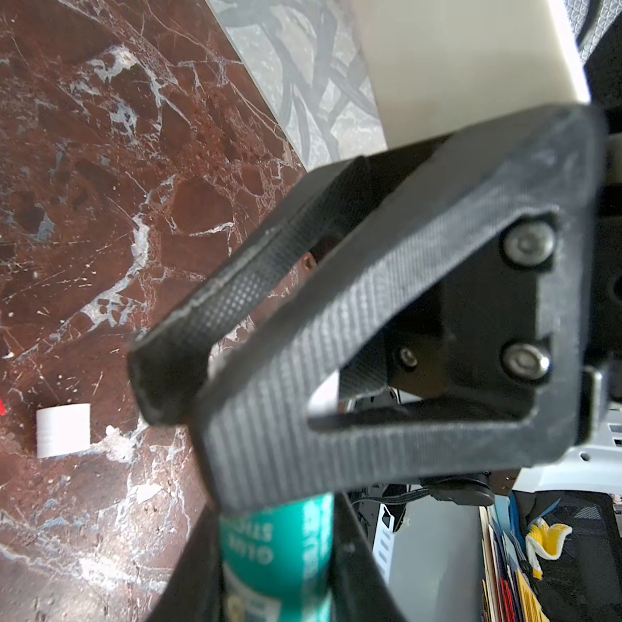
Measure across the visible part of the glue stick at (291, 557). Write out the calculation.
Real span: about 1.9 cm
Opposite edges: (221, 557), (330, 557)
Apparent span = 330 - 221 = 109 px
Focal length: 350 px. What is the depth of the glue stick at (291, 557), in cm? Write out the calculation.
Distance = focal length * real span / apparent span = 350 * 1.9 / 109 = 6.1 cm
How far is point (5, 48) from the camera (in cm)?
22.3
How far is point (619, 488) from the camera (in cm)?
25.0
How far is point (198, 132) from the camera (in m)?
0.337
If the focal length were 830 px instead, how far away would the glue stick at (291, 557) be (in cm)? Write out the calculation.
Distance = focal length * real span / apparent span = 830 * 1.9 / 109 = 14.5 cm
